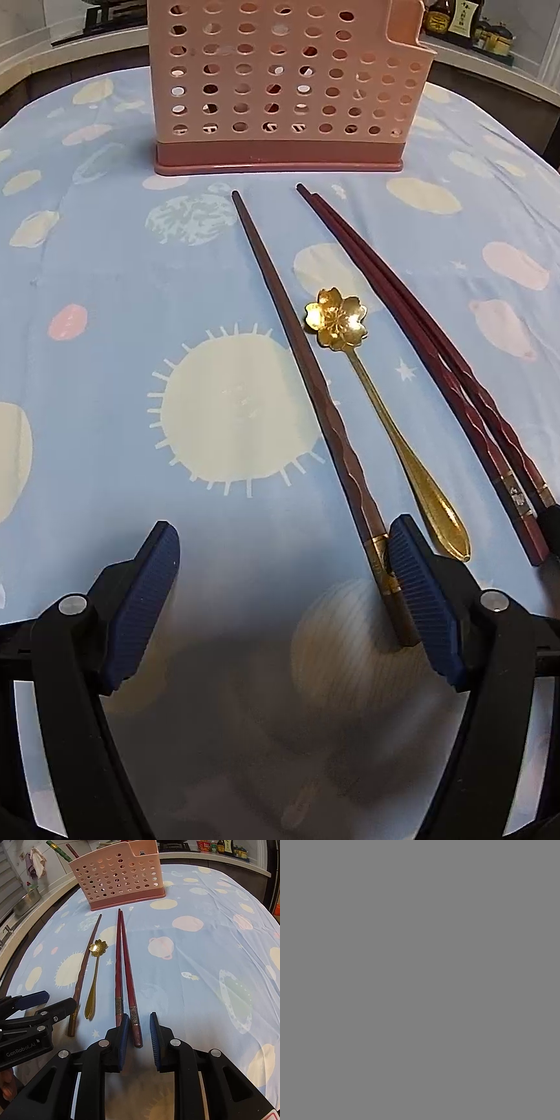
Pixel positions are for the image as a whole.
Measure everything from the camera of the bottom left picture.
> which one is more distant the spot at column 144, row 998 or the pink perforated utensil holder located at column 117, row 876
1. the spot at column 144, row 998 2. the pink perforated utensil holder located at column 117, row 876
2.
> How far off is the brown chopstick located at column 84, row 969 from whoever took this picture?
1. 8.8 centimeters 2. 17.9 centimeters 3. 12.5 centimeters 4. 25.4 centimeters
2.
> How far are the spot at column 241, row 1022 and the spot at column 229, row 949 from each other?
1. 6.8 centimeters 2. 9.7 centimeters 3. 13.8 centimeters 4. 19.6 centimeters
2.
> Could you figure out which of the spot at column 241, row 1022 and the gold flower-bowl spoon located at column 93, row 977 is farther away?
1. the gold flower-bowl spoon located at column 93, row 977 2. the spot at column 241, row 1022
1.
> Is the spot at column 122, row 1014 at a shallower depth than the spot at column 84, row 923?
1. No 2. Yes
2.
